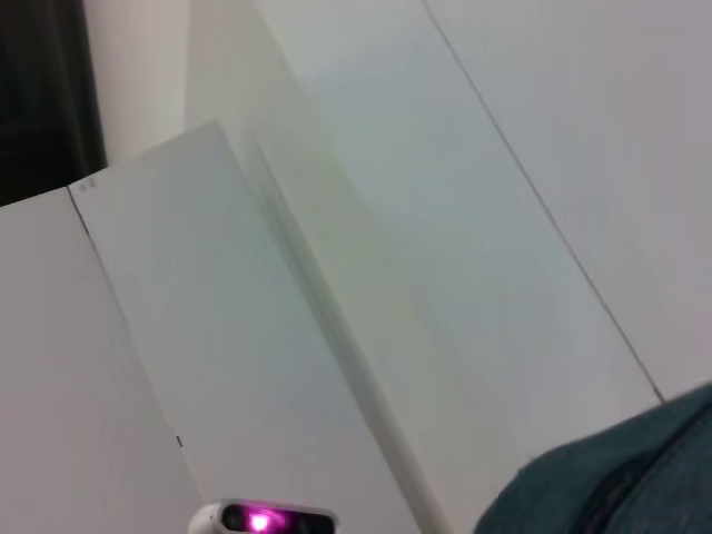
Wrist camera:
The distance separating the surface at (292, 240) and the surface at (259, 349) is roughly 0.25 m.
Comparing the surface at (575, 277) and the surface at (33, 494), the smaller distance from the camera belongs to the surface at (575, 277).
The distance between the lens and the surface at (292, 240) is 1.51 m.
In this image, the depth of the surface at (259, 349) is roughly 1.44 m.
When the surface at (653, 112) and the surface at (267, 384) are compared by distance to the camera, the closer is the surface at (653, 112).
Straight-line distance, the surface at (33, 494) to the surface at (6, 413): 0.17 m.
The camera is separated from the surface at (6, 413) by 1.38 m.
